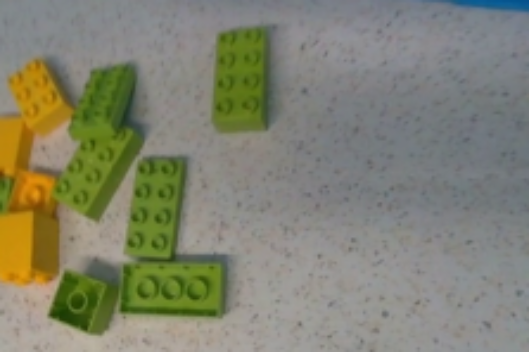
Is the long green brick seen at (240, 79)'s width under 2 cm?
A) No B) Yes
A
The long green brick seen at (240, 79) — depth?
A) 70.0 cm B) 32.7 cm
B
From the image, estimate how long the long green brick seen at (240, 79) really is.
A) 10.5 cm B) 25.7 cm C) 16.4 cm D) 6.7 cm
D
